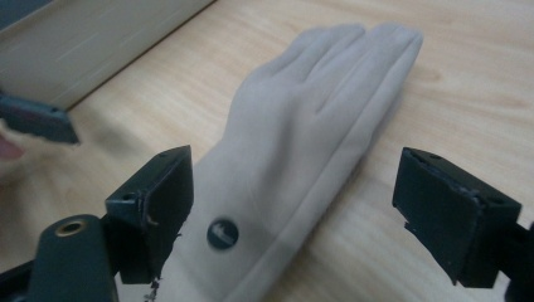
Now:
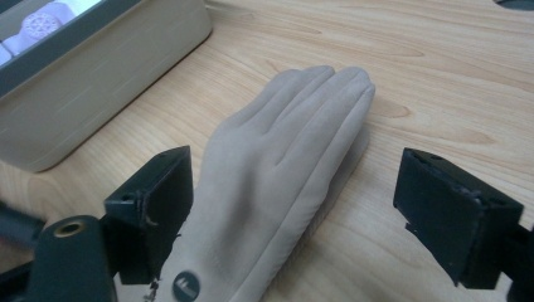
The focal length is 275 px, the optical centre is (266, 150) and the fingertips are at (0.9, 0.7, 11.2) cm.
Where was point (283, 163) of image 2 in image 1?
[326, 110]
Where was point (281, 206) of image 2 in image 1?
[322, 155]
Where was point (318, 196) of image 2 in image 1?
[360, 146]
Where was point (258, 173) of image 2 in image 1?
[298, 119]
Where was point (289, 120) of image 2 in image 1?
[330, 68]
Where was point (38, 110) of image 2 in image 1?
[40, 52]
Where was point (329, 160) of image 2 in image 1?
[375, 108]
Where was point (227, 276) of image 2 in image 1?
[265, 223]
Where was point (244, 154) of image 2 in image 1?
[282, 100]
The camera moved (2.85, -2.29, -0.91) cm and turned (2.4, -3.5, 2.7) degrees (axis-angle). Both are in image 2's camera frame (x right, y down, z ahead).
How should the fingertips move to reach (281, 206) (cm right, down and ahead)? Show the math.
In image 1: (322, 155)
Lens distortion: small
Without the rotation = (322, 155) rotated by (-2.4, 3.5, -2.7) degrees = (340, 164)
Shift in x = 340 − 281 = 59 px
Pixels from centre = 340 − 266 = 74 px
Depth = (focal length × move right − pixels from centre × move ahead) / shift = (275 × 2.85 − 74 × (-0.91)) / 59 = (783.75 − (-67.34)) / 59 = 851.09 / 59 = 14.4 cm
Right of the camera = (x − centre x) × depth / focal length = (281 − 266) × 14.4 / 275 = 0.8 cm
Down from the camera = (y − centre y) × depth / focal length = (206 − 150) × 14.4 / 275 = 2.9 cm
Offset = (right, down, depth) − fingertips = (0.8, 2.9, 14.4) − (0.9, 0.7, 11.2) = (-0.1, 2.2, 3.2) cm
Would closing now pinch that exact spot? no
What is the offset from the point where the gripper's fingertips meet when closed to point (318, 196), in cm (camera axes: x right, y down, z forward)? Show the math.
In image 1: (360, 146)
Lens distortion: small
Without the rotation = (360, 146) rotated by (-2.4, 3.5, -2.7) degrees = (379, 153)
Shift in x = 379 − 318 = 61 px
Pixels from centre = 379 − 266 = 113 px
Depth = (focal length × move right − pixels from centre × move ahead) / shift = (275 × 2.85 − 113 × (-0.91)) / 61 = (783.75 − (-102.83)) / 61 = 886.58 / 61 = 14.5 cm
Right of the camera = (x − centre x) × depth / focal length = (318 − 266) × 14.5 / 275 = 2.7 cm
Down from the camera = (y − centre y) × depth / focal length = (196 − 150) × 14.5 / 275 = 2.4 cm
Offset = (right, down, depth) − fingertips = (2.7, 2.4, 14.5) − (0.9, 0.7, 11.2) = (1.8, 1.7, 3.3) cm
Would closing now pinch that exact spot? no
